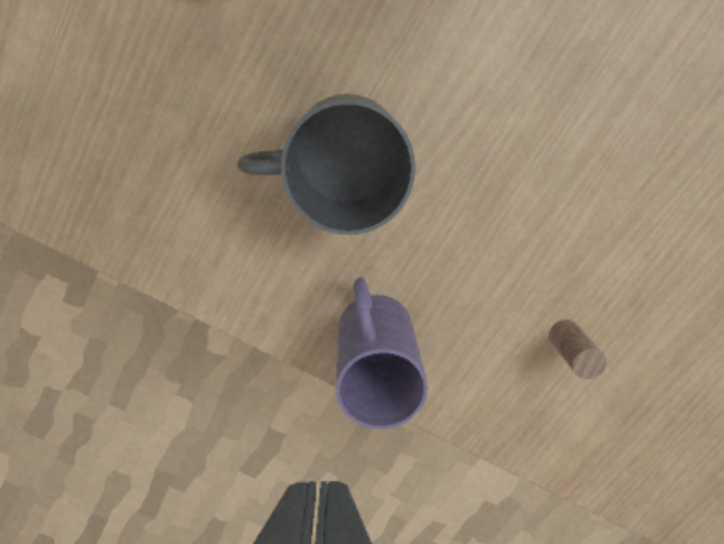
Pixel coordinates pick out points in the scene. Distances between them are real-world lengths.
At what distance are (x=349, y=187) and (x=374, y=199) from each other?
0.029 meters

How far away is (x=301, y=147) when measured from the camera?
0.469m

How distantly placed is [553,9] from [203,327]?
4.242 feet

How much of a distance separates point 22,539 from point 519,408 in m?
1.849

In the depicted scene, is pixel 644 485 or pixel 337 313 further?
pixel 644 485

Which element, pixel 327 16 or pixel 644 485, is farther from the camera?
pixel 644 485

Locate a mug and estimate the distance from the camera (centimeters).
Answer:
[342,165], 47.5 centimeters

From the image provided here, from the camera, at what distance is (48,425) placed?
163.0cm

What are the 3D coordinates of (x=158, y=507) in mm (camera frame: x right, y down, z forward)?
(-628, 729, 1738)

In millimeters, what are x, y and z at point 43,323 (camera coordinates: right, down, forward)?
(-855, 140, 1524)

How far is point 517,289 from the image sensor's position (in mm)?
521

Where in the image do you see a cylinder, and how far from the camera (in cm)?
(576, 349), 48.2 cm

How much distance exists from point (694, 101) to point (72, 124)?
1.683 ft

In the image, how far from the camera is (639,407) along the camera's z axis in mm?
568

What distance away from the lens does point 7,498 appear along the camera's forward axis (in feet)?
5.615

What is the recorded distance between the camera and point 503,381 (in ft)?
1.815

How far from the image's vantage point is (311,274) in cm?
51.1

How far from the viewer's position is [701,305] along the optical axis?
20.91 inches
